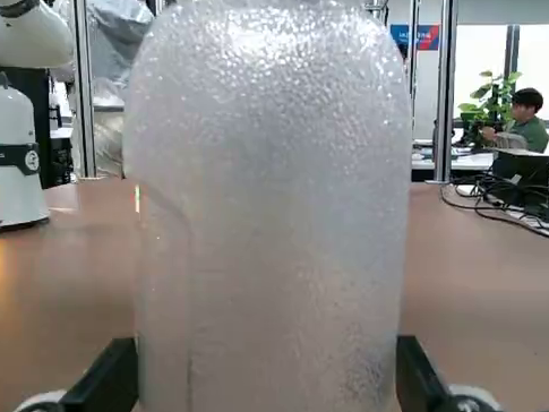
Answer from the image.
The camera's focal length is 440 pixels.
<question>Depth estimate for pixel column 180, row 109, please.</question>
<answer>approx. 4.5 inches</answer>
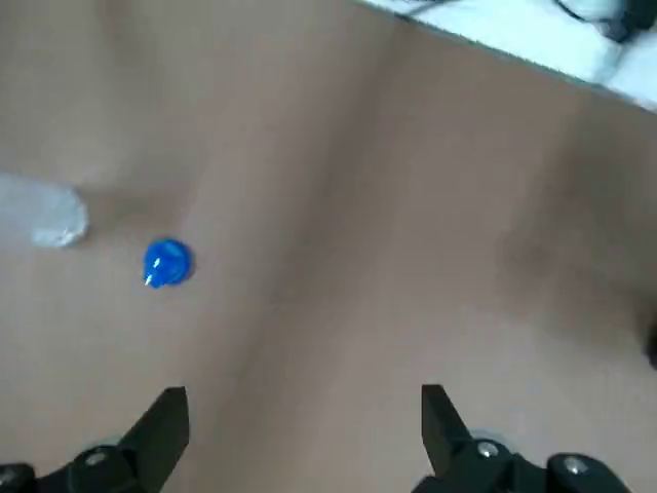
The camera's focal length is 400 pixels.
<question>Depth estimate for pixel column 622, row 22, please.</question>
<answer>approx. 19.6 inches</answer>
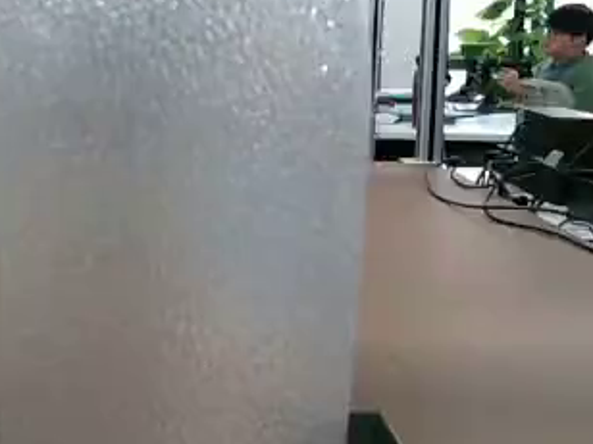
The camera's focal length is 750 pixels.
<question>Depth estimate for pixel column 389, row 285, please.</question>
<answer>approx. 27.0 inches</answer>
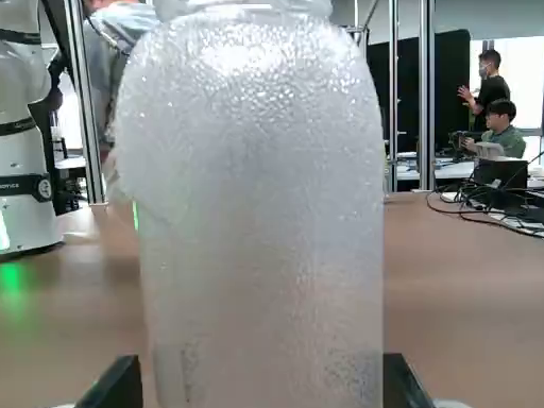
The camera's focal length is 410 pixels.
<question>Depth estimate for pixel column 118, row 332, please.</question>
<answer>approx. 17.4 inches</answer>
